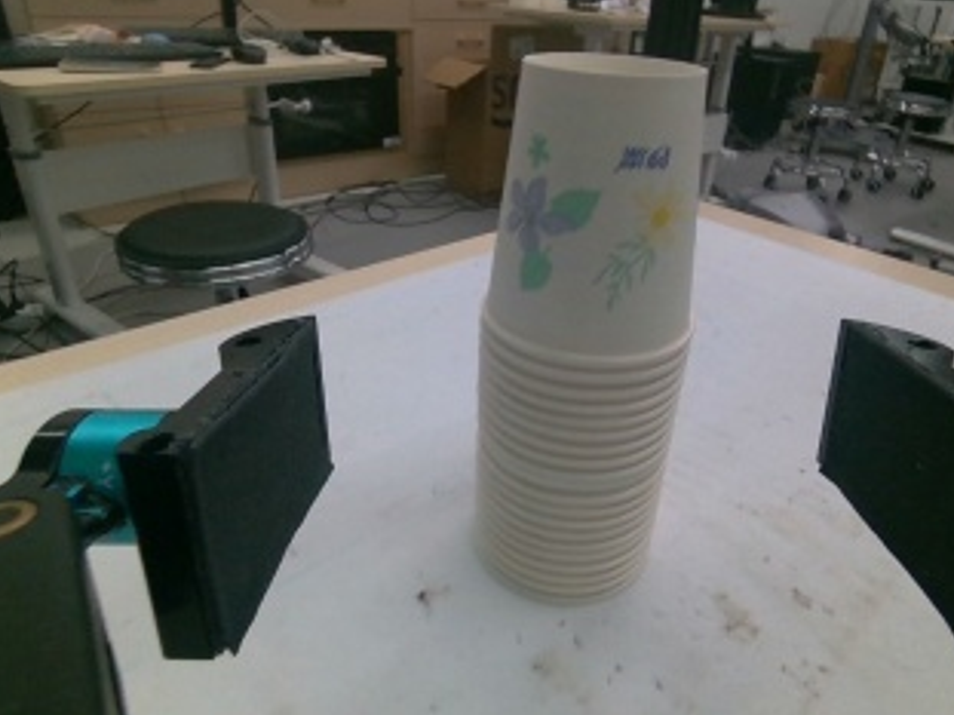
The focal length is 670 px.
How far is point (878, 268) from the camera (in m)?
0.62
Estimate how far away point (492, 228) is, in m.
2.47
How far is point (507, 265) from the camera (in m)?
0.20
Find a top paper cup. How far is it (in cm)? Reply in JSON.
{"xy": [590, 289], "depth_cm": 19.1}
